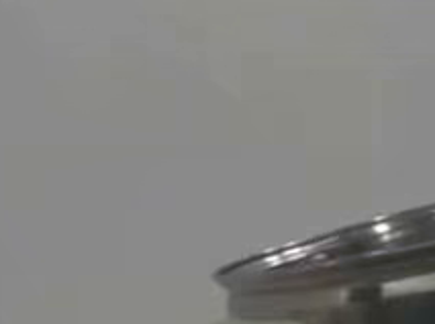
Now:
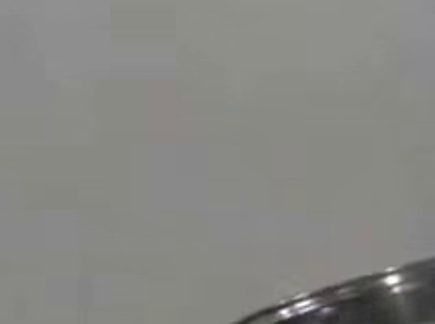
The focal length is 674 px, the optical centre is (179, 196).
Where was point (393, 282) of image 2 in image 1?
[381, 230]
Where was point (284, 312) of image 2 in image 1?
[273, 259]
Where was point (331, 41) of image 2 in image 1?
[318, 1]
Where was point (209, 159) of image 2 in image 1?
[196, 120]
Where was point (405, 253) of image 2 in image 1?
[392, 213]
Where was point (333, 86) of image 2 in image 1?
[321, 46]
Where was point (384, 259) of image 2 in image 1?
[372, 219]
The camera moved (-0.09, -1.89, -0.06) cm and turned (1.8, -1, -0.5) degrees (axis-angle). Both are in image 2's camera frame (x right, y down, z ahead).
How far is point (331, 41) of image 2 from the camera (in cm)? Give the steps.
In image 1: (318, 1)
Lens distortion: small
With the camera's turn undone = (318, 1) rotated by (-1.8, 1, 0.5) degrees = (331, 24)
Disparity in y = 24 - 41 = -17 px
Pixels from centre = 24 - 196 = -172 px
Depth = (focal length × move down - pixels from centre × move ahead) / disparity = (674 × (-1.89) - (-172) × (-0.06)) / (-17) = (-1273.86 - 10.32) / (-17) = -1284.18 / (-17) = 75.5 cm
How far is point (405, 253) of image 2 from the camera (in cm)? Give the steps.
In image 1: (392, 213)
Lens distortion: small
With the camera's turn undone = (392, 213) rotated by (-1.8, 1, 0.5) degrees = (405, 236)
Disparity in y = 236 - 253 = -17 px
Pixels from centre = 236 - 196 = 40 px
Depth = (focal length × move down - pixels from centre × move ahead) / disparity = (674 × (-1.89) - 40 × (-0.06)) / (-17) = (-1273.86 - (-2.4)) / (-17) = -1271.46 / (-17) = 74.8 cm
